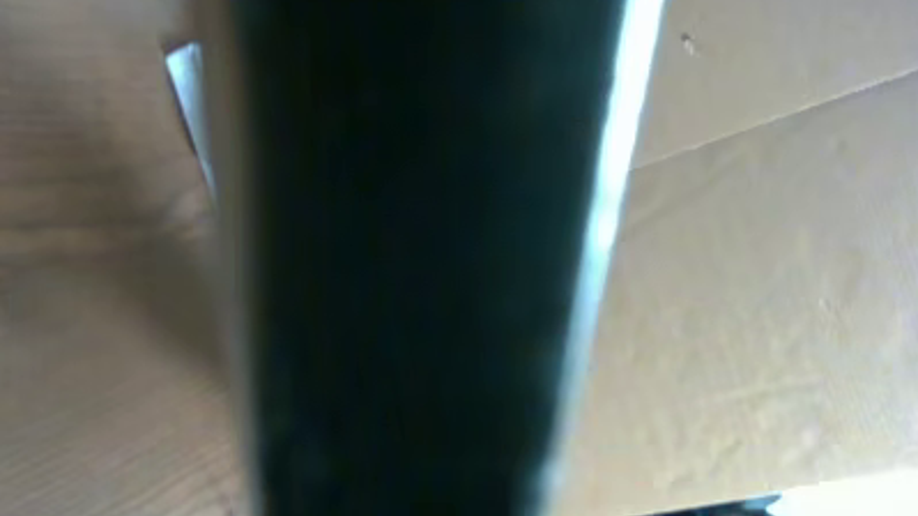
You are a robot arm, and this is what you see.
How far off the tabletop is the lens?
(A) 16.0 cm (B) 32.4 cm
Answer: B
